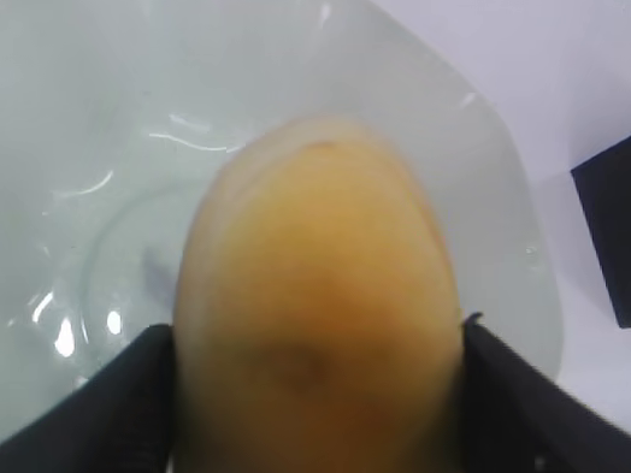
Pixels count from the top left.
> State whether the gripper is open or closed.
The gripper's dark fingers are apart, on either side of a rounded object.
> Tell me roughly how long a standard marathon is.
About 42 kilometres (26 miles)
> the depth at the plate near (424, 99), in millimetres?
208 millimetres
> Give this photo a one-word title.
Closeup
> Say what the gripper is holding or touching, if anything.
A rounded, orange-brown object
